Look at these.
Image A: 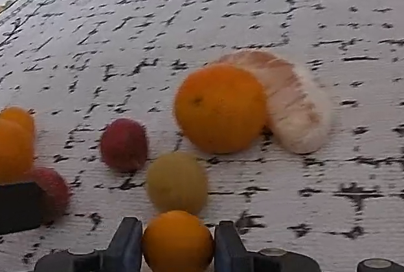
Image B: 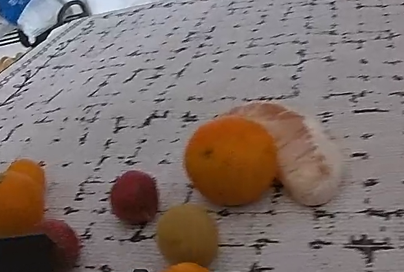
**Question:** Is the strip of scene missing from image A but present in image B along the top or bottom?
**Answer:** Top

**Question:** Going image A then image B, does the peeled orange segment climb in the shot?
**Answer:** No

